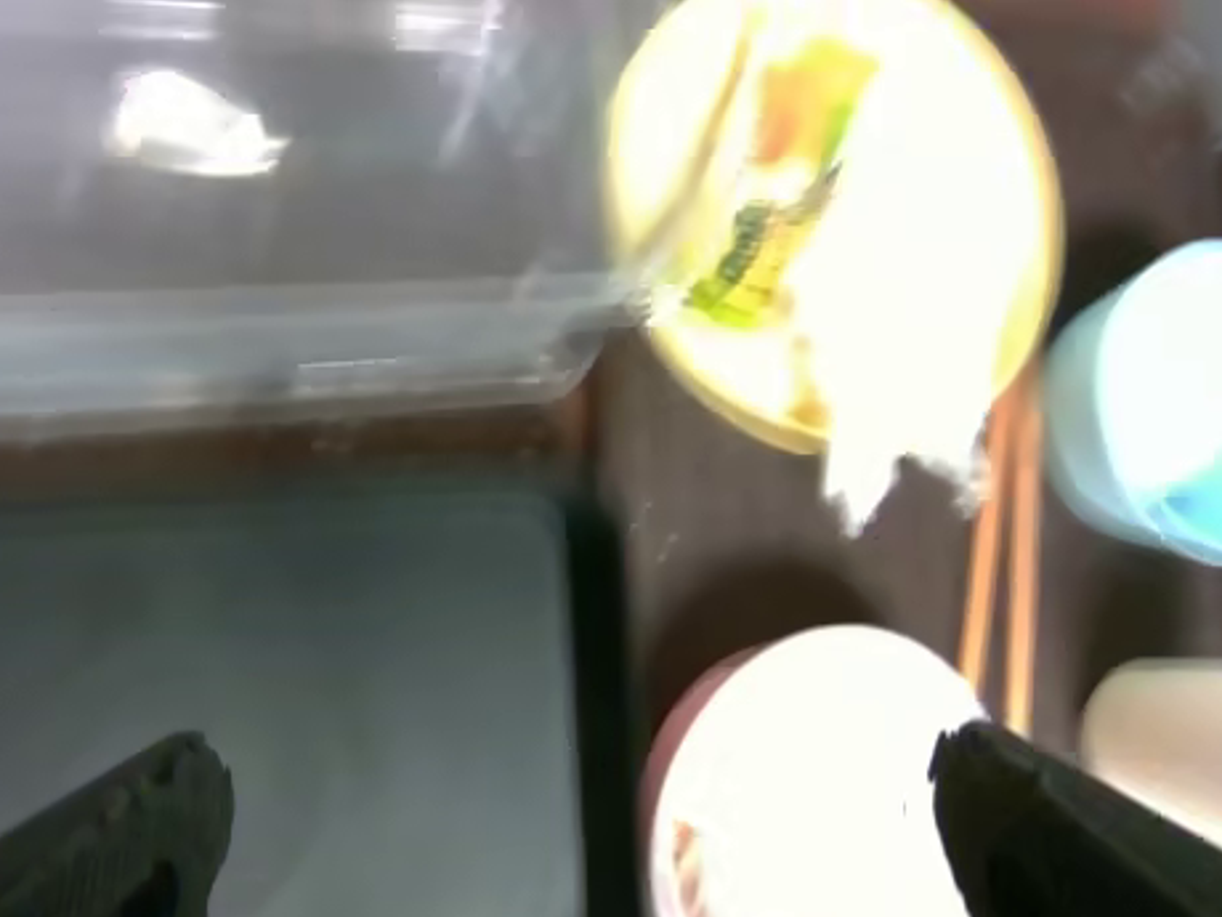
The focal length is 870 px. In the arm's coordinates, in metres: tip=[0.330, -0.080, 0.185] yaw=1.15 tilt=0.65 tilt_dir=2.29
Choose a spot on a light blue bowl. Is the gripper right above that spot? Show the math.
Light blue bowl: pixel (1194, 370)
Going straight down, the gripper lands at: (390, 644)
Error right in the image ≈ 0.334 m
Error up in the image ≈ 0.111 m
Image right, in the arm's axes = (cos(yaw), sin(yaw)) = (cos(1.15), sin(1.15)) = (0.408, 0.913)
Image up, in the arm's axes = (-sin(yaw), cos(yaw)) = (-0.913, 0.408)
Move = error right × image right + error up × image up = 0.334 × (0.408, 0.913) + 0.111 × (-0.913, 0.408) = (0.035, 0.350) m
New position = tip + move = (0.330, -0.080) + (0.035, 0.350) = (0.365, 0.270) m
Length of the move = √(0.035² + 0.350²) = 0.352 m
Lined up (within 0.02 m)? 0.352 ≥ 0.02, so no
